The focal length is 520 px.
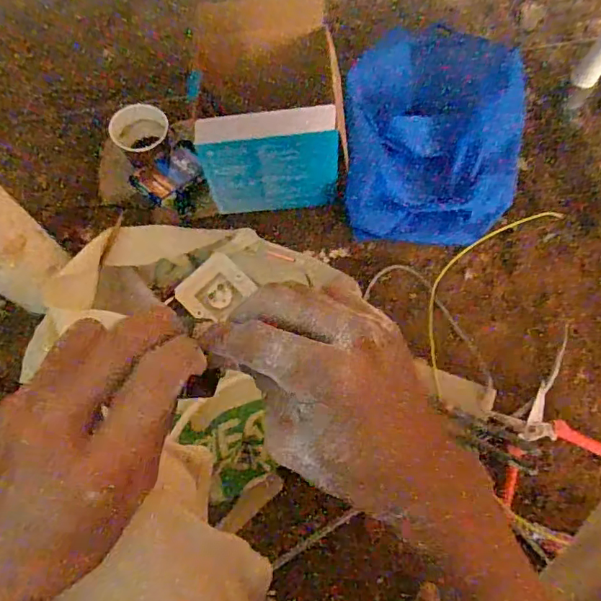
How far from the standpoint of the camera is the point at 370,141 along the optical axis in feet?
2.36

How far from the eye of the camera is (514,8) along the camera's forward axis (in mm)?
830

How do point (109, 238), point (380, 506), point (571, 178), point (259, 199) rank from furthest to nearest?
1. point (571, 178)
2. point (259, 199)
3. point (109, 238)
4. point (380, 506)

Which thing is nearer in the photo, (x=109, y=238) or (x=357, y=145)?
(x=109, y=238)

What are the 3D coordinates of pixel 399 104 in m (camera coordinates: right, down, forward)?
(0.140, -0.277, 0.733)

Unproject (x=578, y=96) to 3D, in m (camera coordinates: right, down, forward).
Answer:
(0.412, -0.302, 0.766)

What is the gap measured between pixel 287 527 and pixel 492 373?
31.7cm

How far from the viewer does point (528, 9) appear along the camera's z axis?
2.727 feet

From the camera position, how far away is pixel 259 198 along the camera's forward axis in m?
0.69

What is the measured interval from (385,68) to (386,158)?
145 mm

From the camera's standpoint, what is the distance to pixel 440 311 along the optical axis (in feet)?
2.35

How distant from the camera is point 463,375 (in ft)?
2.15

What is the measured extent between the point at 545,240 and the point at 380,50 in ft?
1.21

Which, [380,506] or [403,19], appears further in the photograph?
[403,19]

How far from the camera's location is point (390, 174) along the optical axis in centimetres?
72.2

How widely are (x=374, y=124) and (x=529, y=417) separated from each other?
0.44 metres

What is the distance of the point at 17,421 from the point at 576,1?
103.3 cm

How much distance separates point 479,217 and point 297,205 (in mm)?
259

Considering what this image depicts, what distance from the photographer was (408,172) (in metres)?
0.72

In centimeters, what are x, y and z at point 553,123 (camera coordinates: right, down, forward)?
(38.8, -27.1, 79.2)

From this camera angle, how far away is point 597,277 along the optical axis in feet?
2.42

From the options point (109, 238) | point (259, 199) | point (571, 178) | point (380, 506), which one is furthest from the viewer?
point (571, 178)

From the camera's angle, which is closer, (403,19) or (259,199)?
(259,199)
